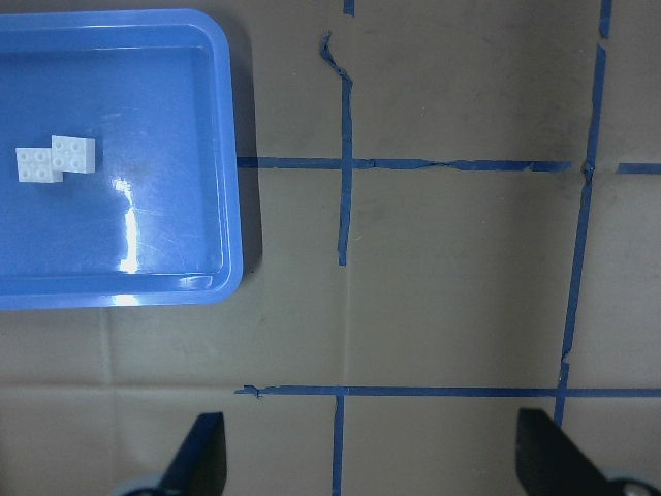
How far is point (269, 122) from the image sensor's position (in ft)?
1.492

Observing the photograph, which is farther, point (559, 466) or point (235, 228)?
point (235, 228)

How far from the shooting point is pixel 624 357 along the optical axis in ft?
1.658

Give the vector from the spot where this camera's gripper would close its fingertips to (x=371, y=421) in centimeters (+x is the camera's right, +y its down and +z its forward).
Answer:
(3.0, 12.9, 35.9)

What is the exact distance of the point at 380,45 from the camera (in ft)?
1.448

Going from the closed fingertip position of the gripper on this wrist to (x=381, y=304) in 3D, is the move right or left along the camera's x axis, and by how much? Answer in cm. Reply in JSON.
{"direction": "right", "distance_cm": 3.8}

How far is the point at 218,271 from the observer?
0.483 meters

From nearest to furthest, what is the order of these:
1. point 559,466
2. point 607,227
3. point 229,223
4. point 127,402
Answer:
1. point 559,466
2. point 229,223
3. point 607,227
4. point 127,402

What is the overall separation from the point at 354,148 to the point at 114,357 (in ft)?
1.082

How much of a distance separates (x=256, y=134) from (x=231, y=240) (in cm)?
10.3

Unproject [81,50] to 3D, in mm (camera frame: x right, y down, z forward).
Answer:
(-232, -183, 441)

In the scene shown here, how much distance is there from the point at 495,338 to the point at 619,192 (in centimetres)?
18.8

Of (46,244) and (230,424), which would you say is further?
(230,424)

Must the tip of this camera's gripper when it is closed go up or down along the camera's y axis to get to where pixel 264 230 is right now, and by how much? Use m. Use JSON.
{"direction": "up", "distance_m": 0.075}

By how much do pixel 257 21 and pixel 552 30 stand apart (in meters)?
0.270

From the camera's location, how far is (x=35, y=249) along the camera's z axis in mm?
479

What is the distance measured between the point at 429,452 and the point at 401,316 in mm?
160

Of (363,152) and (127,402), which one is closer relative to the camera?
(363,152)

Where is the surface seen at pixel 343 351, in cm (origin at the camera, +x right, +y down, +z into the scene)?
(1.1, 10.9, 50.3)

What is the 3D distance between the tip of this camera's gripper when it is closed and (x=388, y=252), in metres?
0.328

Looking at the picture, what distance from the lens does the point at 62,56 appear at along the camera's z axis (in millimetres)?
442

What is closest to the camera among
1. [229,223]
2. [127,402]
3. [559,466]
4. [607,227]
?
[559,466]

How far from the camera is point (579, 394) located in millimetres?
513

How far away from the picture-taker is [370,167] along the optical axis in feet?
1.522

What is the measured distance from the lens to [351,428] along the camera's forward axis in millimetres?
520

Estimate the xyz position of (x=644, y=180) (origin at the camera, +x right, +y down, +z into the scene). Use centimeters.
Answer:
(30.5, -6.6, 46.8)

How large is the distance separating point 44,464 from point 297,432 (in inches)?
11.19
